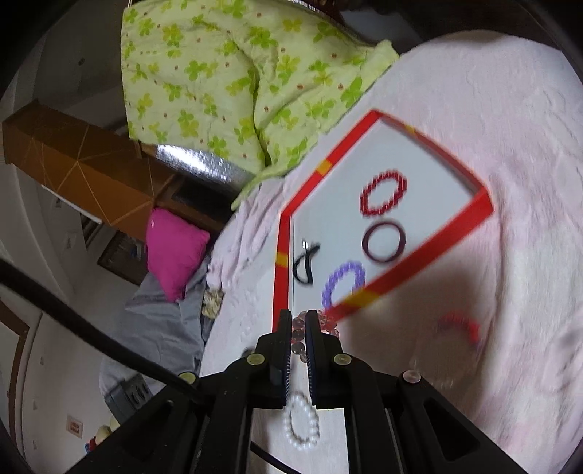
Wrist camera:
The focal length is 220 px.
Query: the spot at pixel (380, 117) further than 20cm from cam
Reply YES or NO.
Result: YES.
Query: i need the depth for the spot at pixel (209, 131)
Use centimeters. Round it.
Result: 81cm.
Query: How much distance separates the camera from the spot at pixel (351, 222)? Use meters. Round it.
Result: 0.26m.
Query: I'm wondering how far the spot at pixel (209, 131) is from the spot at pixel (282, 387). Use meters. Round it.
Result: 1.02m.
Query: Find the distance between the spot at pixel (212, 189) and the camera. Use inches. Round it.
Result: 43in.
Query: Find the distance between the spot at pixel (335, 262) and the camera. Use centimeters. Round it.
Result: 26cm.
